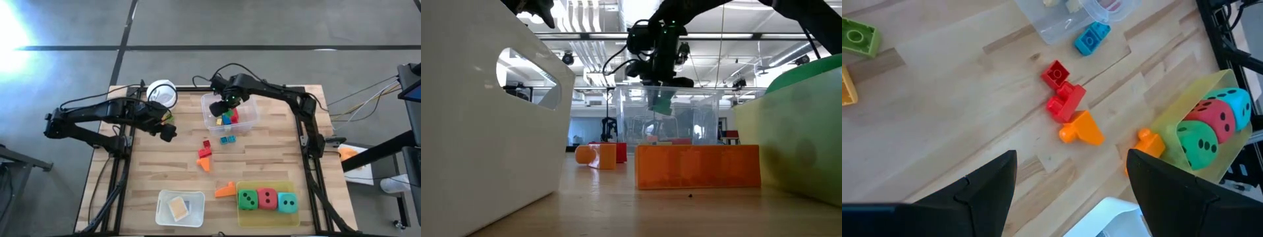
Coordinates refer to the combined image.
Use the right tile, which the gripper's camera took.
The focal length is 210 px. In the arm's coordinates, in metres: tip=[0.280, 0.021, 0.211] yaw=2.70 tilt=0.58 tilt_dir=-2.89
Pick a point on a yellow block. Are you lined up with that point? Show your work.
Yellow block: at (847, 88)
Where the gripper would land: (992, 134)
Error right in the picture ≈ -0.154 m
Error up in the picture ≈ 0.054 m
Picture right, in the arm's axes = (cos(yaw), sin(yaw)) = (cos(2.70), sin(2.70)) = (-0.904, 0.427)
Picture up, in the arm's axes = (-sin(yaw), cos(yaw)) = (-0.427, -0.904)
Move = error right × picture right + error up × picture up = -0.154 × (-0.904, 0.427) + 0.054 × (-0.427, -0.904) = (0.116, -0.115) m
Goal = tip + move = (0.280, 0.021) + (0.116, -0.115) = (0.396, -0.094) m
Distance to move = √(0.116² + (-0.115)²) = 0.163 m
Lined up (within 0.02 m)? 0.163 ≥ 0.02, so no
